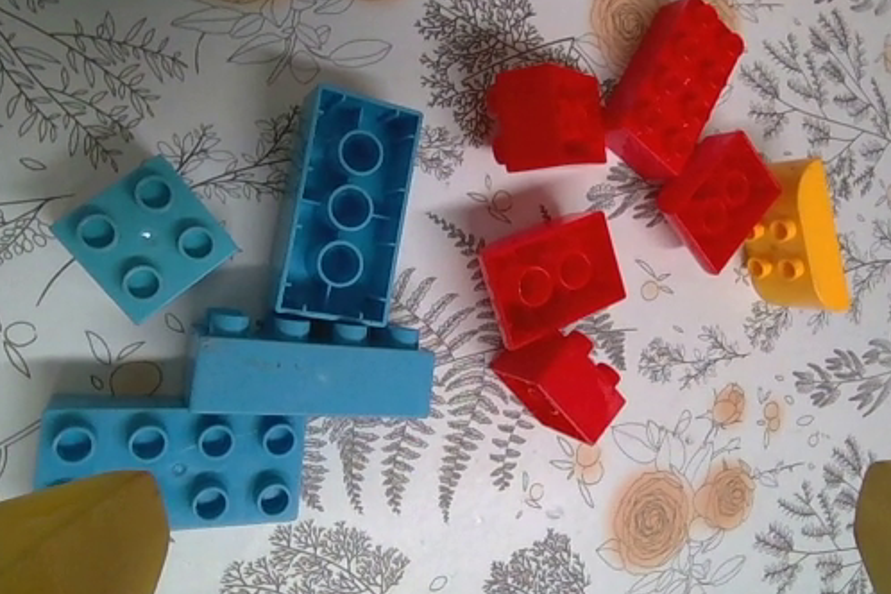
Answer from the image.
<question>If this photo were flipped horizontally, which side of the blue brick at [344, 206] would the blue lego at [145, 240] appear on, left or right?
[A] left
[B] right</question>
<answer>B</answer>
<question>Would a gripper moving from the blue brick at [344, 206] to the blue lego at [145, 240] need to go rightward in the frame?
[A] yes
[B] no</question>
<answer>B</answer>
